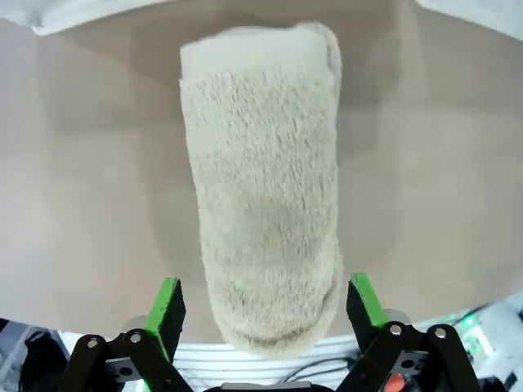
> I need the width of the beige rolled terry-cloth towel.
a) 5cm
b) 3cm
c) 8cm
c)
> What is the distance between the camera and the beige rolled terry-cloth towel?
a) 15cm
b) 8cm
a)
